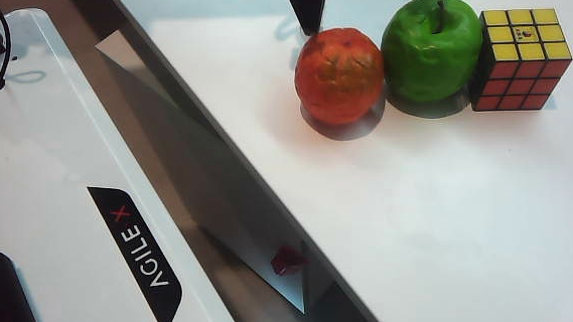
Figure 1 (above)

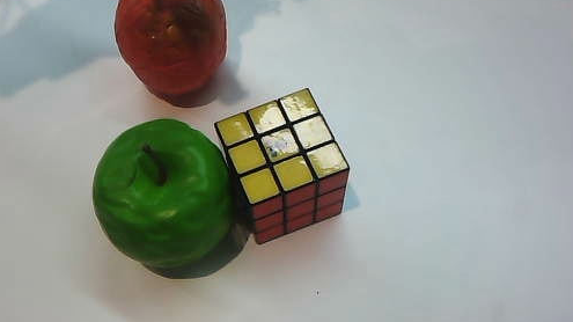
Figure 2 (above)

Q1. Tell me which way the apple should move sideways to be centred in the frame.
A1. right

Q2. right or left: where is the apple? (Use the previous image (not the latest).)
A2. right

